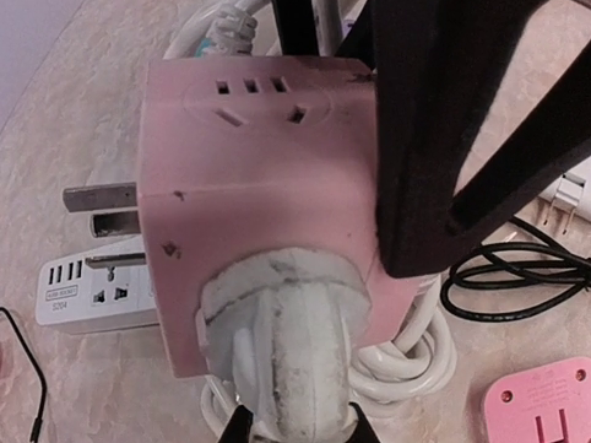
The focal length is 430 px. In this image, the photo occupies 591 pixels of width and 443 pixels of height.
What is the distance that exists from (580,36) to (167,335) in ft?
1.138

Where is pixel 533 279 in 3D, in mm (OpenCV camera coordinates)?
(122, 30, 199)

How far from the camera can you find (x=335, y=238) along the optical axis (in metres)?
0.074

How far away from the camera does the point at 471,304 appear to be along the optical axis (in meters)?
0.218

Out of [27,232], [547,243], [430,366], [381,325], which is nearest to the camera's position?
[381,325]

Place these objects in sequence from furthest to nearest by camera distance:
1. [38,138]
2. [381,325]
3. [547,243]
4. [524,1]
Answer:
[38,138] > [547,243] > [381,325] > [524,1]

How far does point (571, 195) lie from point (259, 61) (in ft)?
0.651

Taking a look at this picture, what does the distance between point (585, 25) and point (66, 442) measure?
505mm

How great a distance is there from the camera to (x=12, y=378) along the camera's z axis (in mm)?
292

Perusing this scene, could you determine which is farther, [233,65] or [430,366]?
[430,366]

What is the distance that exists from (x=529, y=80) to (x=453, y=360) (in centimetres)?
20.2

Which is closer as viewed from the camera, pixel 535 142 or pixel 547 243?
pixel 535 142

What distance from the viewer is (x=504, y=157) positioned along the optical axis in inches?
2.78

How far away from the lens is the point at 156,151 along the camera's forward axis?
0.071m

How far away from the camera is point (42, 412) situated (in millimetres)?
262

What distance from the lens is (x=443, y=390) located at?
0.678ft

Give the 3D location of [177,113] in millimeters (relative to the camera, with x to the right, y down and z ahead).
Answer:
(-23, -21, 80)

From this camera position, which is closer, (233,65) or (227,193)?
(227,193)

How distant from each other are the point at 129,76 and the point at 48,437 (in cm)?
33.7

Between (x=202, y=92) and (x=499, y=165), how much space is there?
0.199 feet

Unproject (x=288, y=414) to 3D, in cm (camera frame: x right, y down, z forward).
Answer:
(-0.1, 3.0, 6.4)

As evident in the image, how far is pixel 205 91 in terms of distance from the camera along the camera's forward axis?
3.46 inches

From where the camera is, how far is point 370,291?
0.284 ft
